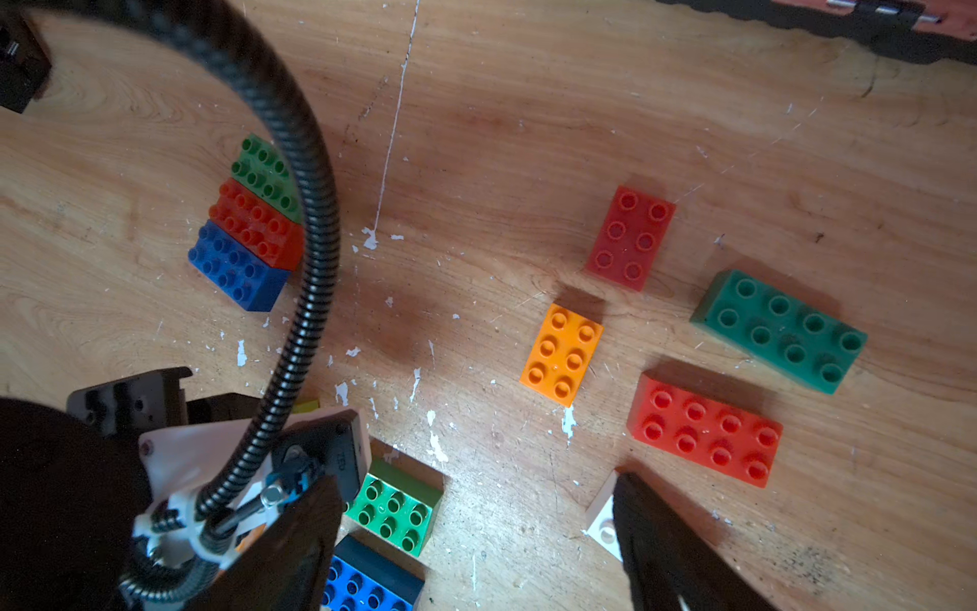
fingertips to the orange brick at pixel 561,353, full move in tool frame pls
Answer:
Right 4.6 cm; down 2.6 cm; forward 10.1 cm
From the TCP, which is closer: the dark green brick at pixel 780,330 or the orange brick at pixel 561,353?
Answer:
The orange brick
